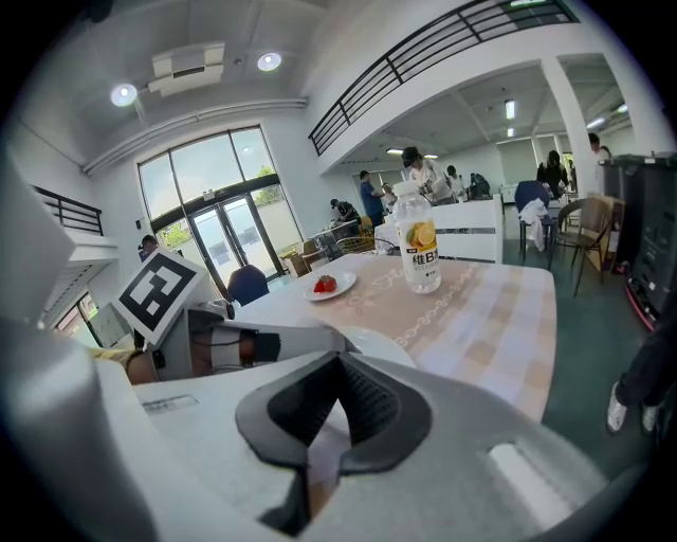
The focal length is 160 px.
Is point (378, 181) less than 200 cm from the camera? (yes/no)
No.
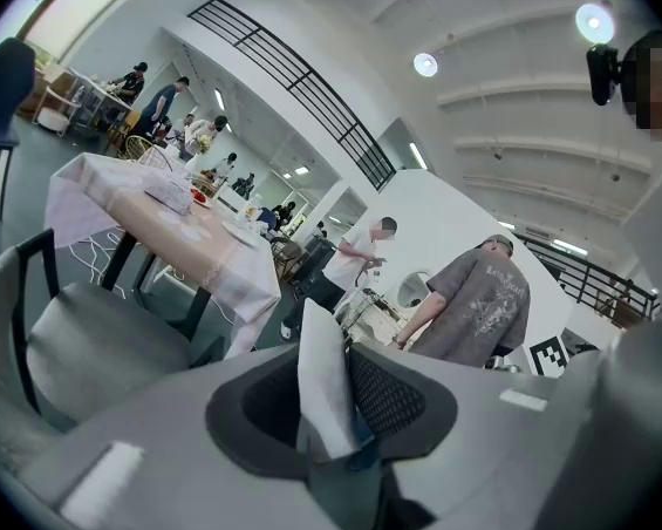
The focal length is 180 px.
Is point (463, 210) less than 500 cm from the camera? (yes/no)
Yes.
